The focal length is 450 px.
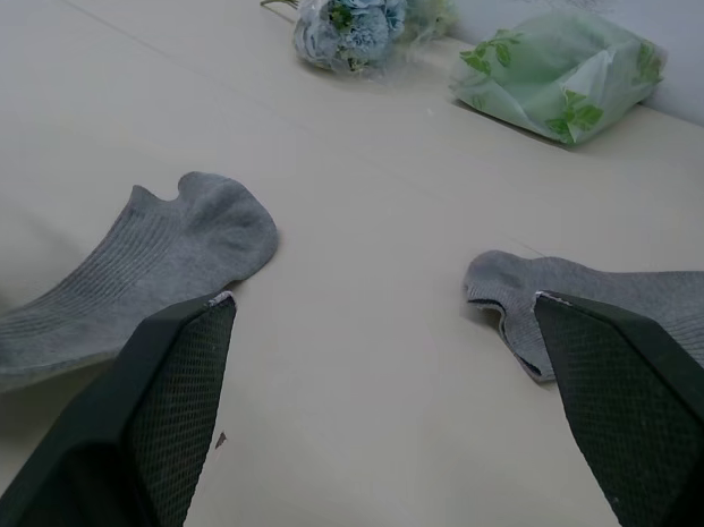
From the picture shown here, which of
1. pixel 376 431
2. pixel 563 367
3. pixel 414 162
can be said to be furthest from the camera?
pixel 414 162

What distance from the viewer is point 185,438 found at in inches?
2.81

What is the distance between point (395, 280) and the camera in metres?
0.26

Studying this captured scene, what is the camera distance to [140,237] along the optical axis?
25.4 cm

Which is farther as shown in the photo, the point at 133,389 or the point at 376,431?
the point at 376,431

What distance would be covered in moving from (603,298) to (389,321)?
138 millimetres

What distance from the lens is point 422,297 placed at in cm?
25.4

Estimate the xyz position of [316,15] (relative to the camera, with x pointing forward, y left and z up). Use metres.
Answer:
(0.436, 0.035, 0.247)

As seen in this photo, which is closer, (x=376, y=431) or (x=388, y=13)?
(x=376, y=431)

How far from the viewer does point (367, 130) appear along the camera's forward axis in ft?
1.32

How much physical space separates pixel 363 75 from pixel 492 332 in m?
0.35

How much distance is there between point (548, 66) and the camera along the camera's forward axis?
1.419 feet

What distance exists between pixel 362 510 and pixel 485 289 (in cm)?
14.0

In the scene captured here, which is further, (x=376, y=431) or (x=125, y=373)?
(x=376, y=431)

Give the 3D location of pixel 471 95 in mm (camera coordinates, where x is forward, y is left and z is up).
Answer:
(463, -125, 176)

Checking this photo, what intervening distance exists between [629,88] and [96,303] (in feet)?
1.66

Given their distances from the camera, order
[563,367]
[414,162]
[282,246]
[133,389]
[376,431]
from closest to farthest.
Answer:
[133,389]
[563,367]
[376,431]
[282,246]
[414,162]

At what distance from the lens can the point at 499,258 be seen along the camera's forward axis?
0.28 m

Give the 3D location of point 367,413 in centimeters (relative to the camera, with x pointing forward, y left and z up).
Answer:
(19.7, -0.7, -6.7)

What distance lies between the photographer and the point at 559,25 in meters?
0.45

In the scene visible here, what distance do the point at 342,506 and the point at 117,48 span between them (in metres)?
0.51

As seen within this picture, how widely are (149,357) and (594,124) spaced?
0.46 meters

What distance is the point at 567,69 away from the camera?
43.0cm
